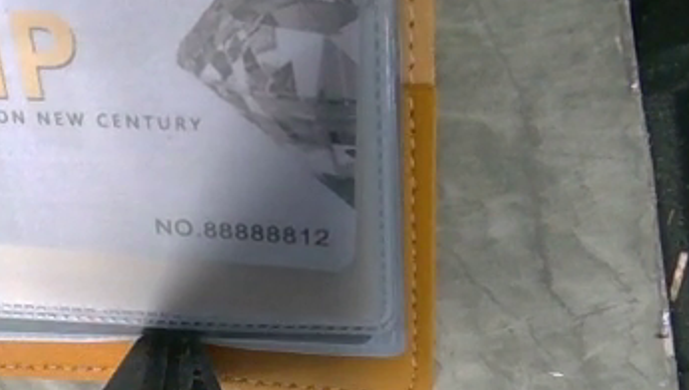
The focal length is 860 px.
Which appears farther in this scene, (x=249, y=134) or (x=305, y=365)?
(x=305, y=365)

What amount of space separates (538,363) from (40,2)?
9.2 centimetres

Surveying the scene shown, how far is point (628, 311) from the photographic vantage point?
0.133m

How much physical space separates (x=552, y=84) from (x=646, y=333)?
0.138 ft

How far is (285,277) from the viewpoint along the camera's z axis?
0.423ft

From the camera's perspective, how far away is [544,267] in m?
0.131

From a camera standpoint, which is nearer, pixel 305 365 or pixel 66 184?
pixel 66 184

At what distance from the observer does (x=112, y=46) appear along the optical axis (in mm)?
112

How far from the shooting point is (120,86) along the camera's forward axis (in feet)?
0.377

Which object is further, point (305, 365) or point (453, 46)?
point (305, 365)

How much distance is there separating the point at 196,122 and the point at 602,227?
5.9 centimetres

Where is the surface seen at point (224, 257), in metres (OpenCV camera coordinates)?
(-0.018, 0.009, 0.128)

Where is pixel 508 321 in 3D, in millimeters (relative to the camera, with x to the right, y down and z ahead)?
(25, 20, 137)

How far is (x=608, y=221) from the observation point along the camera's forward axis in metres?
0.126

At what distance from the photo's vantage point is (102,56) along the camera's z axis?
113mm

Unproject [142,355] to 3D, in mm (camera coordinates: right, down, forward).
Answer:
(-30, 24, 124)

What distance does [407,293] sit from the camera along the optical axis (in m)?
0.133

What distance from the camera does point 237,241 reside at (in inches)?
4.97

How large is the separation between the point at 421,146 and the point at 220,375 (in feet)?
0.173
